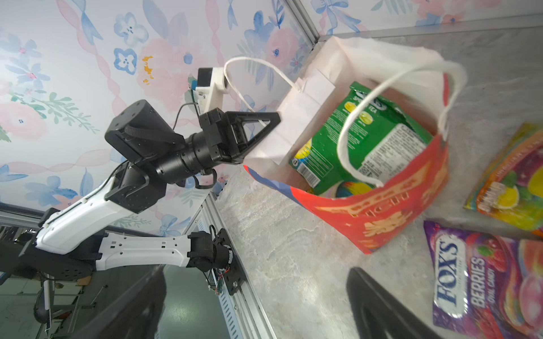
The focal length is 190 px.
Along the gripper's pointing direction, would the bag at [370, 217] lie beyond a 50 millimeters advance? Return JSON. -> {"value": true}
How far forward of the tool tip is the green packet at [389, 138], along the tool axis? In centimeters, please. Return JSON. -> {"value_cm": 15.2}
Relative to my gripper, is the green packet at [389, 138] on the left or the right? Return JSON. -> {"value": "right"}
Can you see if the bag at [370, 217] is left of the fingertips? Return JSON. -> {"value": false}
